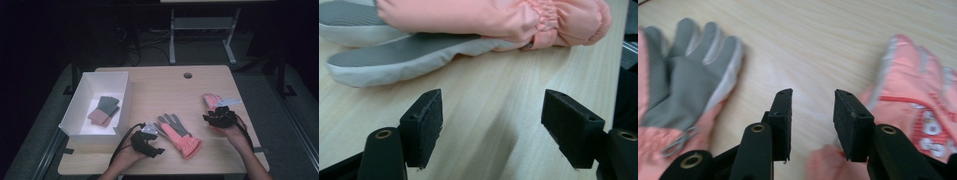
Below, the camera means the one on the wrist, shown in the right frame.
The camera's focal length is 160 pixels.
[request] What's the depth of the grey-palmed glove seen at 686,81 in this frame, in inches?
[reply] Approximately 6.1 in.
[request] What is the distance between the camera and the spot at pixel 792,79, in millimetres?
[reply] It's 196 mm away.
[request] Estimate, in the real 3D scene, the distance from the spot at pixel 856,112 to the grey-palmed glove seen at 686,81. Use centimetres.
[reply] About 15.5 cm.
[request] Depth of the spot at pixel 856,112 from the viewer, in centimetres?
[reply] Looks like 7.3 cm.
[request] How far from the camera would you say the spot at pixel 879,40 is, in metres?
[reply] Maybe 0.224 m.
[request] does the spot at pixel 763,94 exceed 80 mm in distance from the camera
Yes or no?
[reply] Yes.
